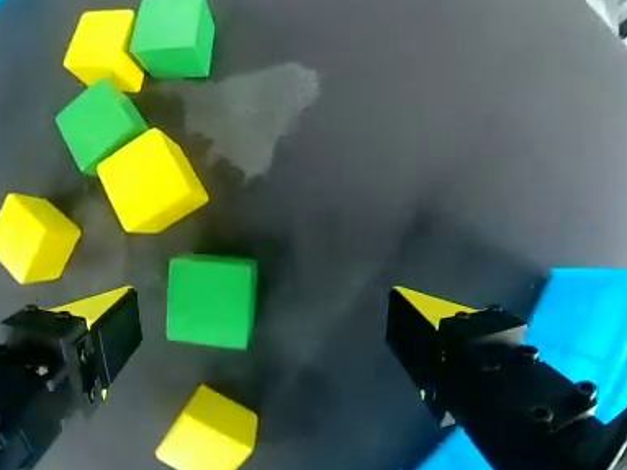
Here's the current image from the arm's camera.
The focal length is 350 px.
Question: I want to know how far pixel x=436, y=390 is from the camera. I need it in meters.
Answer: 0.078m

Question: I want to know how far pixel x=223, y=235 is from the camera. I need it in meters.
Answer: 0.140m

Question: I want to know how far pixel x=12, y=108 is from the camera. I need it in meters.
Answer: 0.132m

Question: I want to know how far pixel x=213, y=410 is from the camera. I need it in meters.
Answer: 0.126m

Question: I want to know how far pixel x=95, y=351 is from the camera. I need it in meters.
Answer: 0.072m

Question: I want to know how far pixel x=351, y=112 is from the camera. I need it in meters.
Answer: 0.142m

